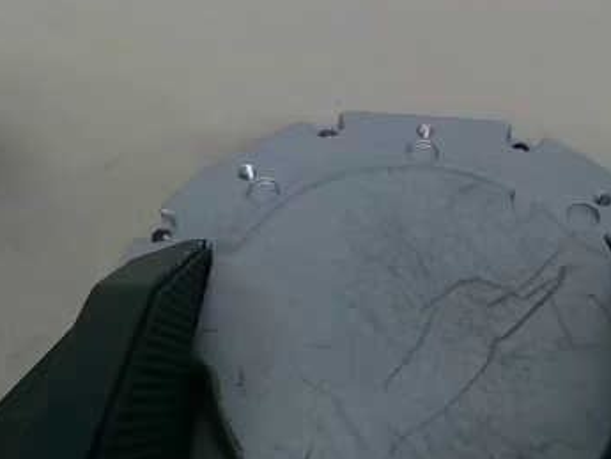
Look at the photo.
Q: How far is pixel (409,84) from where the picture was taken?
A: About 147 millimetres
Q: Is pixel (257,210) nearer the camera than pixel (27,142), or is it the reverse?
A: Pixel (257,210)
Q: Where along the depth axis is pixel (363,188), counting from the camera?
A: About 105 millimetres
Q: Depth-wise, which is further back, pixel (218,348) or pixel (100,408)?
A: Pixel (218,348)
